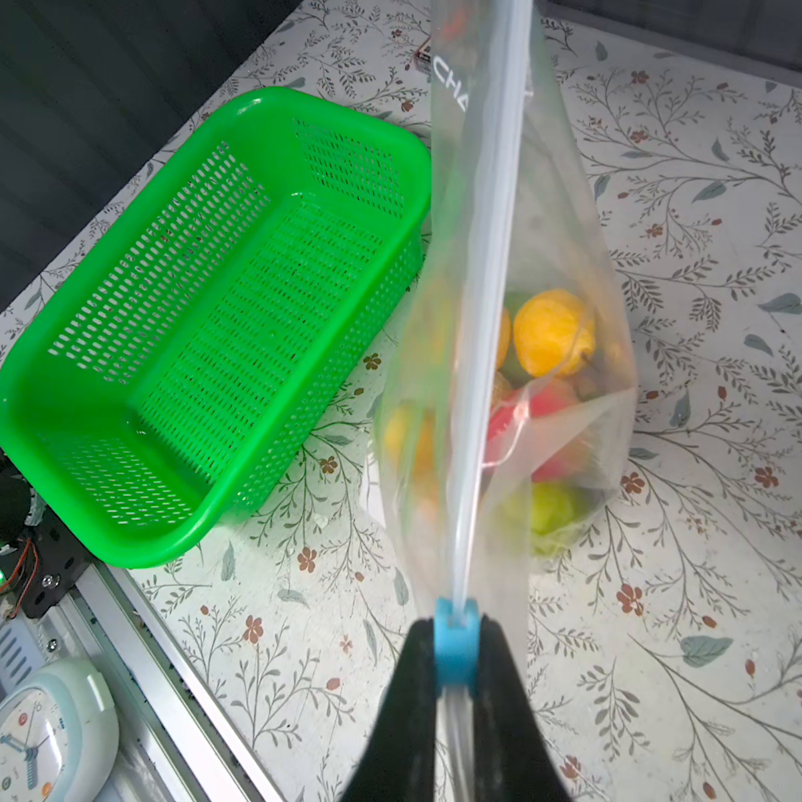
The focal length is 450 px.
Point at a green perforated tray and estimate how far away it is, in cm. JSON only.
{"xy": [176, 371], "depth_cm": 45.9}
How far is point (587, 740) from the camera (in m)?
0.290
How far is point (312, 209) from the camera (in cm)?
49.7
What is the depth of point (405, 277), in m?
0.409
